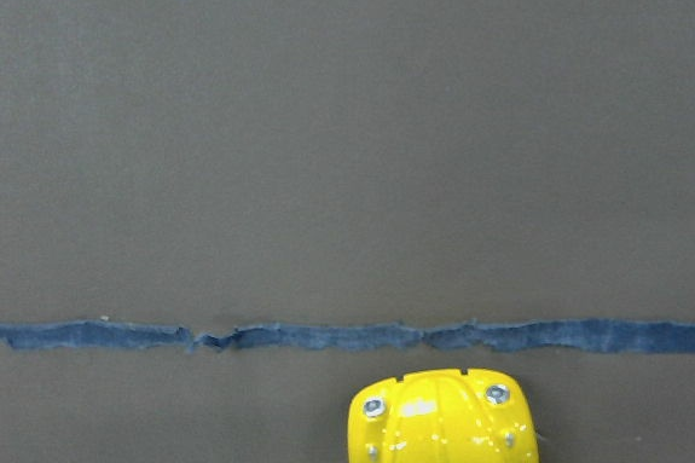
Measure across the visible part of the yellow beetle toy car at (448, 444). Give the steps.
Physical size ≈ 4.7 cm
Opposite edges: (348, 444), (536, 444)
Size in pixels = 536 - 348 = 188 px
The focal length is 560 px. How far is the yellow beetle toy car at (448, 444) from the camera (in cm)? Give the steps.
Distance = focal length * physical size / size in pixels = 560 * 4.7 / 188 = 14.0 cm
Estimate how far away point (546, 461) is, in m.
0.159
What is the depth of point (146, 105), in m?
0.164
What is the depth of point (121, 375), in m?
0.166
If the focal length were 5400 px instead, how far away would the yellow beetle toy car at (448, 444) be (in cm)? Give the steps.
Distance = focal length * physical size / size in pixels = 5400 * 4.7 / 188 = 135.0 cm
